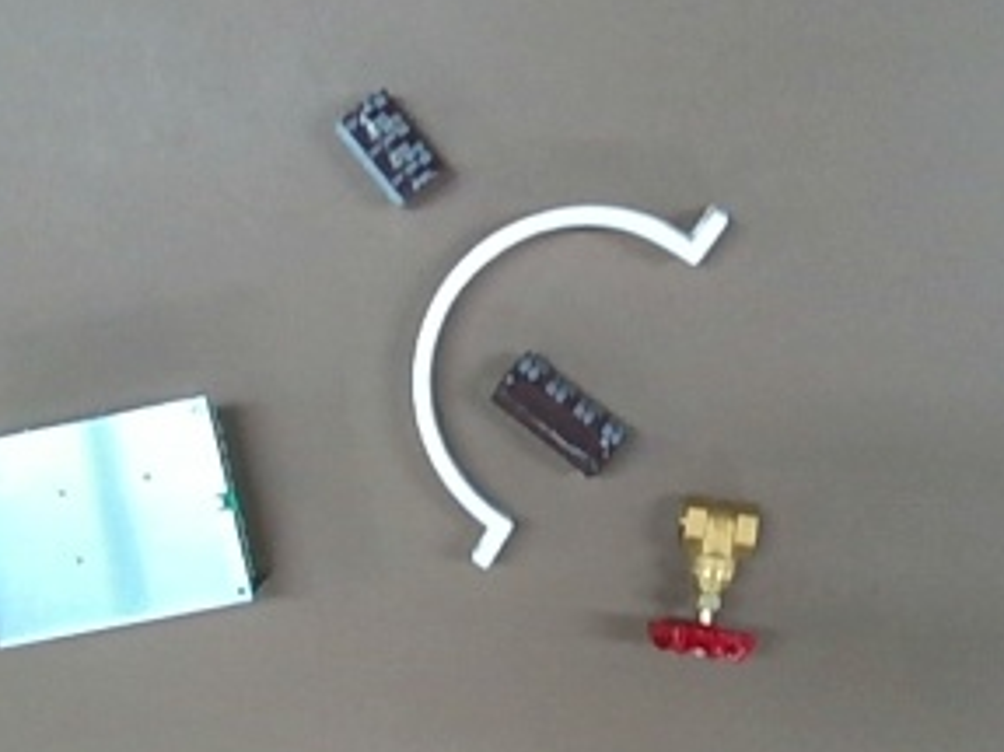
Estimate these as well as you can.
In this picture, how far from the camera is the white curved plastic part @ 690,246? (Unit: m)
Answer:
about 0.616 metres
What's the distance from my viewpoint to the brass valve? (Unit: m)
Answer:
about 0.634 metres
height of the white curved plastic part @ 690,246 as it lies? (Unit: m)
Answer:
about 0.021 metres
